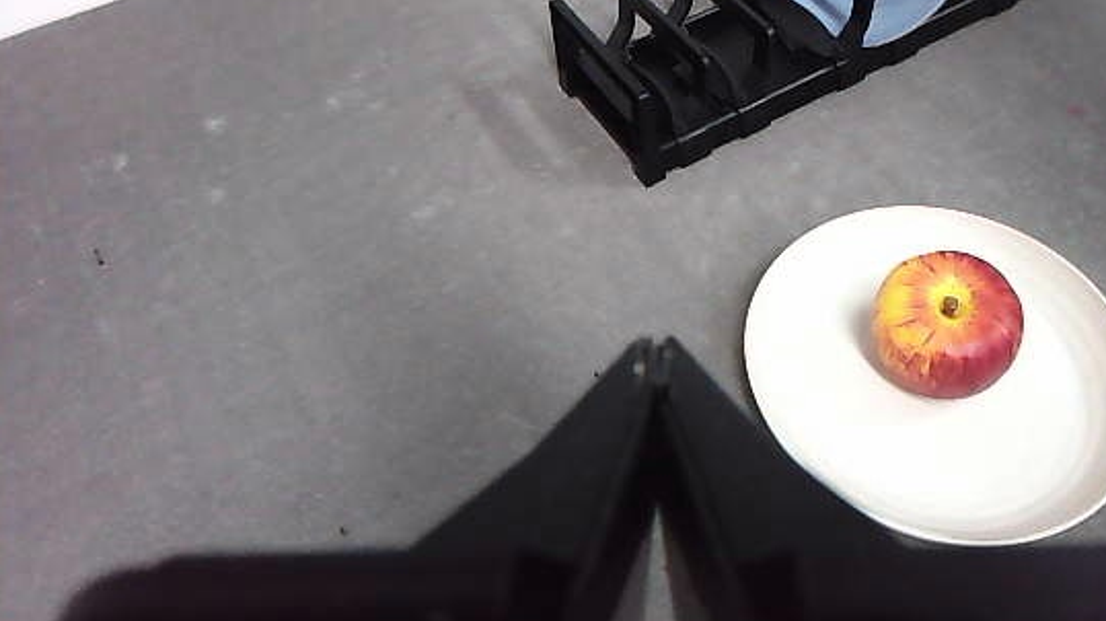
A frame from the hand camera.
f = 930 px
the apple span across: 7.3 centimetres
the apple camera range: 47.0 centimetres
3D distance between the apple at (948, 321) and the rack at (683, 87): 25.7 centimetres
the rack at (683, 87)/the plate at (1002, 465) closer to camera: the plate
